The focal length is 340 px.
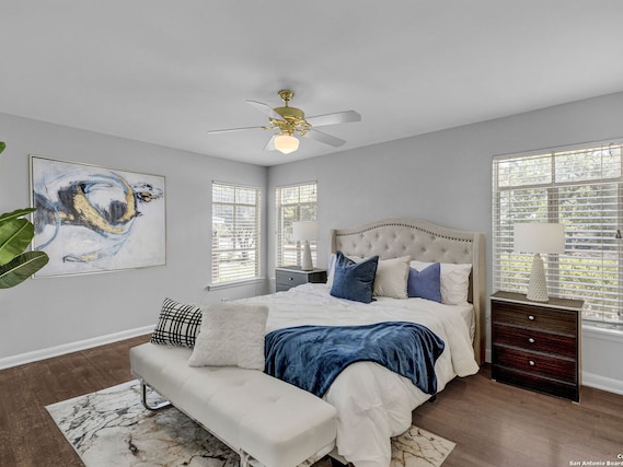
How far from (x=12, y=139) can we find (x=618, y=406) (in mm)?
6038

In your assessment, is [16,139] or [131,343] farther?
[131,343]

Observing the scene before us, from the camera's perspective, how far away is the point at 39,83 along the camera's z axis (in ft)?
8.99

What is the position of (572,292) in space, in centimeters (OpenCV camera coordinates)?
(244, 55, 316)

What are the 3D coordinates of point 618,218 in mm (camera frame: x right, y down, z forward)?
(2669, -134, 2932)

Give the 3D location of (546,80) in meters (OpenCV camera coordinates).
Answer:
(1.87, -1.22, 2.67)

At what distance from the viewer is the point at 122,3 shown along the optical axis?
69.8 inches

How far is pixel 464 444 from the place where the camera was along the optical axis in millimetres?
2210

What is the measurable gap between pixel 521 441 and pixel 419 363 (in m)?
0.81

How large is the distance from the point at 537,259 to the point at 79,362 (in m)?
4.65

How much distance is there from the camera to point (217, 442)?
2261 millimetres

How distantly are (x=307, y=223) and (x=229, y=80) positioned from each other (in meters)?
2.58

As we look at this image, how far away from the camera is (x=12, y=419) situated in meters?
2.53

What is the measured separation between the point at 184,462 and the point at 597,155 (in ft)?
13.3

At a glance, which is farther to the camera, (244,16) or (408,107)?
(408,107)

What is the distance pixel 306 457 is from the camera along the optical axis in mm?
1640

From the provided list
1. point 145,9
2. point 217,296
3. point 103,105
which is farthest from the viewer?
point 217,296

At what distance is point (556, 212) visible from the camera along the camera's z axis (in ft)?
10.6

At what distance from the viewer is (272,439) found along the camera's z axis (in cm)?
156

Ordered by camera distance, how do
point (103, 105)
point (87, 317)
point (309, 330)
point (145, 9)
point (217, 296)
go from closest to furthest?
1. point (145, 9)
2. point (309, 330)
3. point (103, 105)
4. point (87, 317)
5. point (217, 296)

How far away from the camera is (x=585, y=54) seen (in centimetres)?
228

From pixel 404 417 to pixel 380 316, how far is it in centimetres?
92

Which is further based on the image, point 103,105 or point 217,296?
point 217,296
